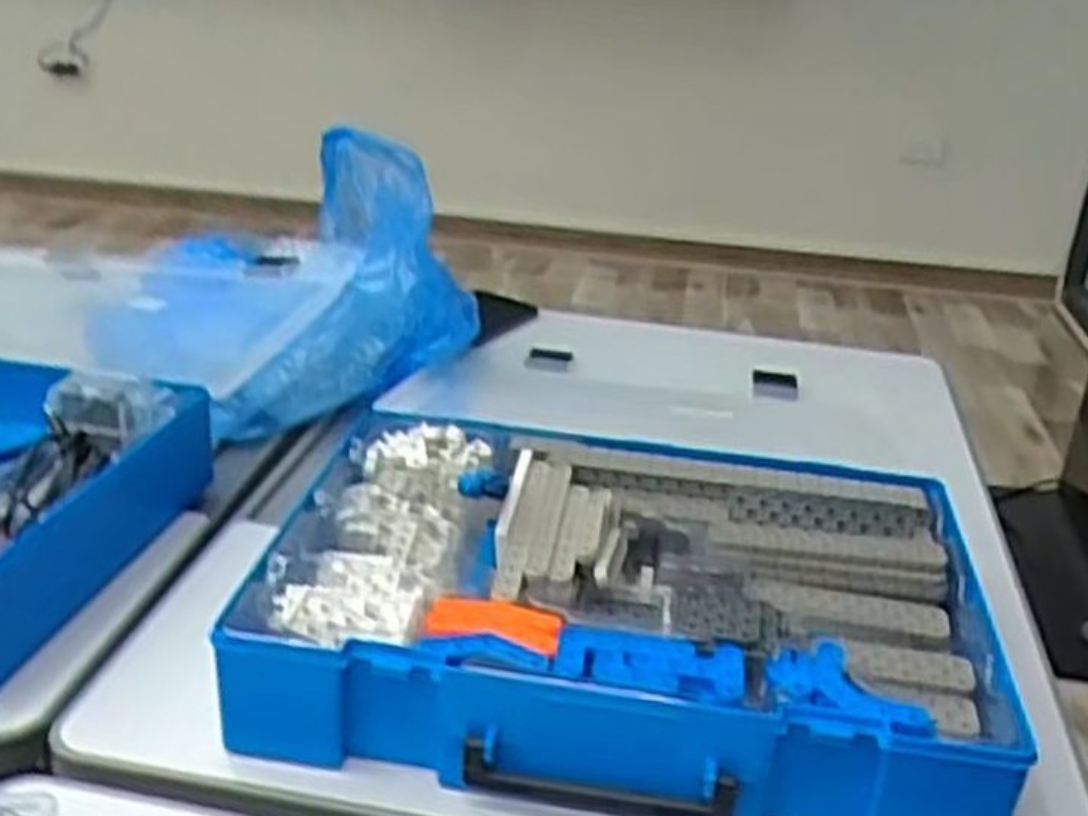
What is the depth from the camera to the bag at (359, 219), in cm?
97.1
